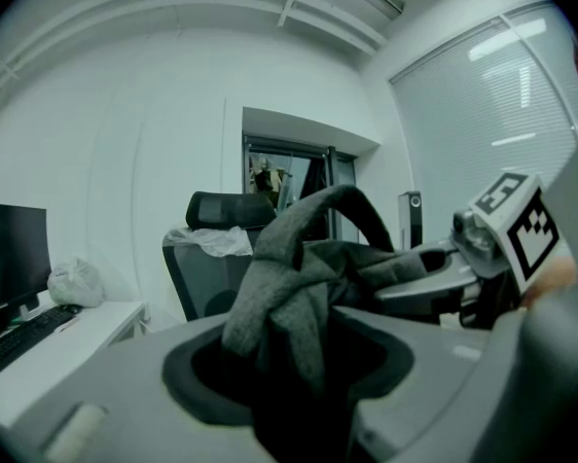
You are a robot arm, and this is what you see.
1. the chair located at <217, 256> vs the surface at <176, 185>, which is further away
the surface at <176, 185>
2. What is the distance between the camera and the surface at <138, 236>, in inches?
21.9 inches
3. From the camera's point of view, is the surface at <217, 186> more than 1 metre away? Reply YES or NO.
NO
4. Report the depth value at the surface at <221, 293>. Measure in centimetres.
51.6 centimetres
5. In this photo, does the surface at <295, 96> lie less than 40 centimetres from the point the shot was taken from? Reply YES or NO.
NO
